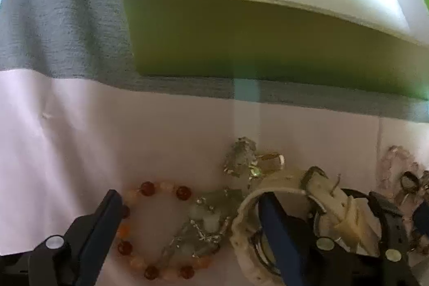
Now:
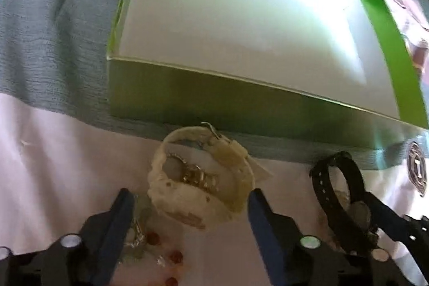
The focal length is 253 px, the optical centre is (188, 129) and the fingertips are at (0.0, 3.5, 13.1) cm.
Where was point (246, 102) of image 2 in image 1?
[285, 35]
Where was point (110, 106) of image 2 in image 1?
[136, 62]
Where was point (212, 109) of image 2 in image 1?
[249, 52]
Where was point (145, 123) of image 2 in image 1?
[180, 78]
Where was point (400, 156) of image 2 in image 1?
out of view
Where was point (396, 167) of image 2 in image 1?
out of view
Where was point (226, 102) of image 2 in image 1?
[263, 38]
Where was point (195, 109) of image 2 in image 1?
[230, 53]
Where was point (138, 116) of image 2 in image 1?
[169, 71]
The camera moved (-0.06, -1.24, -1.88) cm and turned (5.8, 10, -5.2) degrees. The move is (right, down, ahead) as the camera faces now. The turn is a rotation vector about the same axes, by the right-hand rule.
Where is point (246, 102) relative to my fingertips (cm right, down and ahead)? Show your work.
In image 1: (285, 35)
Lens distortion: too large to triangulate
Depth ≈ 12.5 cm
Right of the camera = (x - centre x) · depth / focal length = (246 - 188) · 12.5 / 253 = 2.9 cm
Down from the camera = (y - centre y) · depth / focal length = (102 - 129) · 12.5 / 253 = -1.3 cm
Offset = (right, down, depth) - fingertips = (2.9, -1.3, 12.5) - (0.0, 3.5, 13.1) = (2.9, -4.8, -0.6) cm
Between the fingers? no
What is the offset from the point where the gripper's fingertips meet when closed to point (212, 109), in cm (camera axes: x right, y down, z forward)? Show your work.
In image 1: (249, 52)
Lens distortion: too large to triangulate
Depth ≈ 13.8 cm
Right of the camera = (x - centre x) · depth / focal length = (212 - 188) · 13.8 / 253 = 1.3 cm
Down from the camera = (y - centre y) · depth / focal length = (109 - 129) · 13.8 / 253 = -1.1 cm
Offset = (right, down, depth) - fingertips = (1.3, -1.1, 13.8) - (0.0, 3.5, 13.1) = (1.3, -4.6, 0.7) cm
Between the fingers? no
